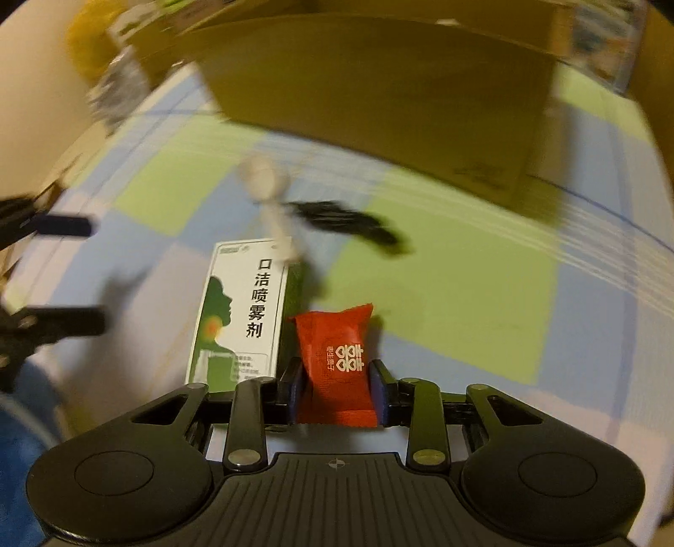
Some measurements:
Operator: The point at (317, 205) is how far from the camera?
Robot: 22.2 centimeters from the camera.
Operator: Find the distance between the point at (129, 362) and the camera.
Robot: I'd estimate 19.9 centimeters.
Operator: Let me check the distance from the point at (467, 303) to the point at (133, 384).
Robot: It comes to 23.9 centimeters.
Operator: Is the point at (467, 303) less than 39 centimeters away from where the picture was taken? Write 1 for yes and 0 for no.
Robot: 1
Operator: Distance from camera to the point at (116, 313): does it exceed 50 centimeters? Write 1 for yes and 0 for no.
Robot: 0
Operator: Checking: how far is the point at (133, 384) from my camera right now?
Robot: Close to 19.1 centimeters.
